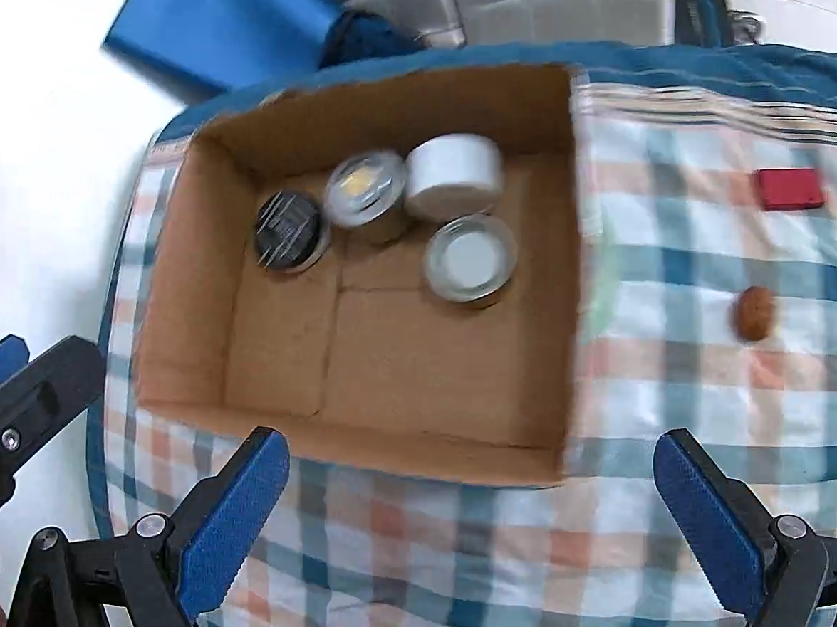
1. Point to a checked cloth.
(724, 264)
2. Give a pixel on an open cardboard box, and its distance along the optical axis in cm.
(446, 435), 33.4 cm
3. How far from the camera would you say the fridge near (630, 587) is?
Not found
